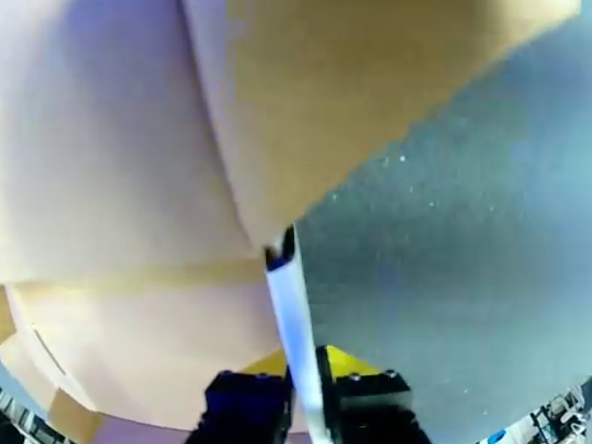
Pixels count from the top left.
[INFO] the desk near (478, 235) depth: 8cm
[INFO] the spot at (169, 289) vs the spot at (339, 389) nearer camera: The spot at (339, 389)
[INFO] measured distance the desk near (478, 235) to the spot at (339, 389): 7cm
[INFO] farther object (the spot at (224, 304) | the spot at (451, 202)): The spot at (224, 304)
